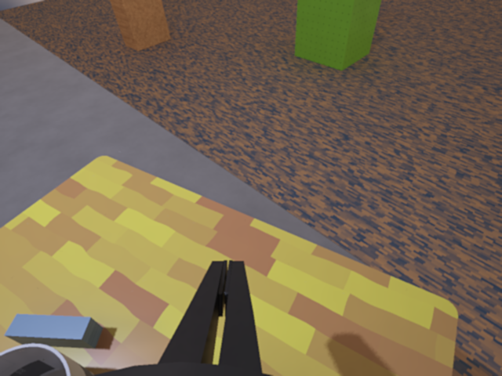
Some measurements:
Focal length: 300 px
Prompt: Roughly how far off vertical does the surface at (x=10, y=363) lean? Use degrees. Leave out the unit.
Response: 1

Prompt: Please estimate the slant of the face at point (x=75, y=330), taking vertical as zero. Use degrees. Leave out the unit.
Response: 90

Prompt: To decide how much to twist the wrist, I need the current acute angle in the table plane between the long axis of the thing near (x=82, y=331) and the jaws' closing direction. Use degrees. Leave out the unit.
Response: 4

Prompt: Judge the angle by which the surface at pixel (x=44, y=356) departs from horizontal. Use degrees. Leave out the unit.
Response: 89

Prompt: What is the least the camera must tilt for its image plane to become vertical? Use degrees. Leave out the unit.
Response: 46

